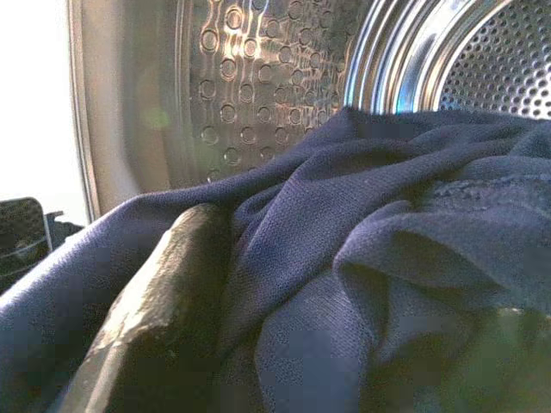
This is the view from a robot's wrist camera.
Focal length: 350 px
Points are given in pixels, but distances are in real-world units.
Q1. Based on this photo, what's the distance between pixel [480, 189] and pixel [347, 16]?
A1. Approx. 0.471 metres.

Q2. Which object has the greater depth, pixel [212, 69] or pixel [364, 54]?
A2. Pixel [364, 54].

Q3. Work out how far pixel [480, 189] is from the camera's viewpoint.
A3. Approx. 0.071 metres.

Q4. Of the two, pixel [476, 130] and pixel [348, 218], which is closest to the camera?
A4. Pixel [348, 218].

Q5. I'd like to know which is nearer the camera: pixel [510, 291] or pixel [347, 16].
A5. Pixel [510, 291].

